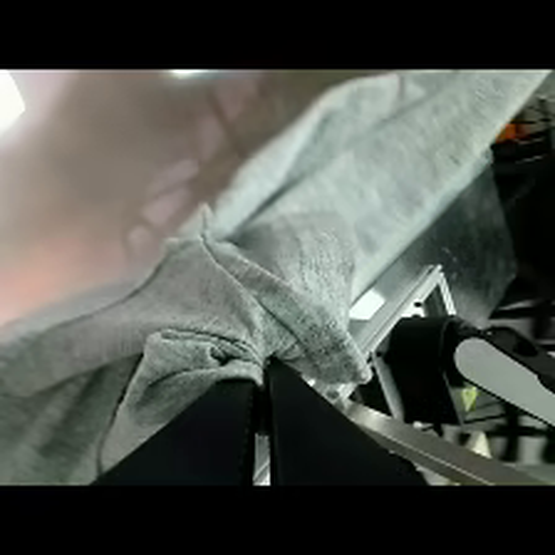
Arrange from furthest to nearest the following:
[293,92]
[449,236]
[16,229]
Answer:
[449,236] > [293,92] > [16,229]

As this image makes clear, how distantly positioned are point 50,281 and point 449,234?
72.0 cm

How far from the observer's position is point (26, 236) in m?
0.42

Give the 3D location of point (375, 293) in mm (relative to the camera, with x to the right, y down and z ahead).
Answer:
(154, 9, 786)

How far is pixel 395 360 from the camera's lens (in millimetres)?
763

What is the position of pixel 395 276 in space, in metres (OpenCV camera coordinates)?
(0.190, -0.015, 0.829)

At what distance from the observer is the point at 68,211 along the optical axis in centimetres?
44.6

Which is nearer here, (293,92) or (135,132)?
(135,132)

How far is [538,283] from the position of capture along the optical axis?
1682mm

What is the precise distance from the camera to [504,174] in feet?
5.52

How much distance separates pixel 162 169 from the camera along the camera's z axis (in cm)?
52.0

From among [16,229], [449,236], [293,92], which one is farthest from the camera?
[449,236]

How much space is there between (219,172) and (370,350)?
0.989 ft

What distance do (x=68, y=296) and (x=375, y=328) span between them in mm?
440

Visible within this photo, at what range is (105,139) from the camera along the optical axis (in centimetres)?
47.5

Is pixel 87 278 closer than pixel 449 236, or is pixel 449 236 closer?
pixel 87 278

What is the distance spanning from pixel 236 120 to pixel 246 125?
0.052 ft

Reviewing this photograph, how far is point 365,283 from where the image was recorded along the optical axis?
0.77 m

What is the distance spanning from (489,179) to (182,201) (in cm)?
78.3

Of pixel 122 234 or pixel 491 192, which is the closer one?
pixel 122 234

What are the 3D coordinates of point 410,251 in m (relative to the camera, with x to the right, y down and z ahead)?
(0.220, -0.052, 0.867)

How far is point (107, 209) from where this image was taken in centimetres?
47.2

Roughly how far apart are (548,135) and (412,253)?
1129 millimetres
